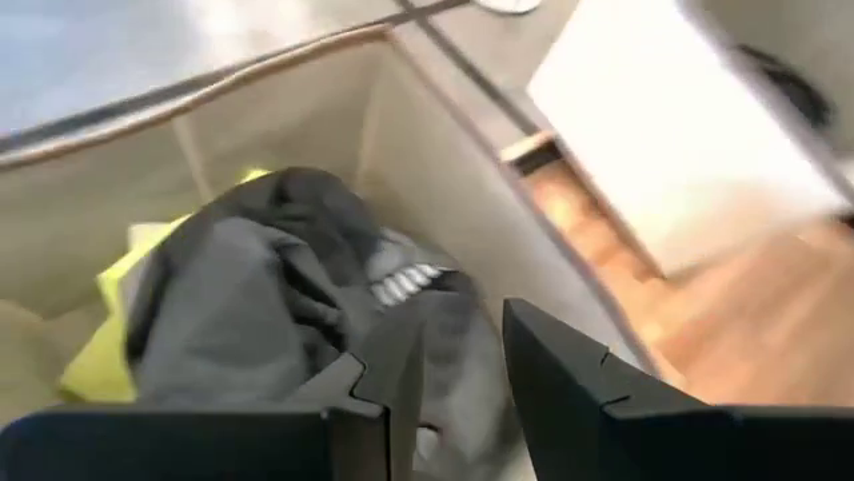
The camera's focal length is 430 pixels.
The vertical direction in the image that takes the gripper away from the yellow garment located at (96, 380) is up.
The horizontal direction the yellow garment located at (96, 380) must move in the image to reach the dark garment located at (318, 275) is right.
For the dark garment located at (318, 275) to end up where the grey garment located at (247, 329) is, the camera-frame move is 28 millimetres to the left, 25 millimetres down and 30 millimetres back.
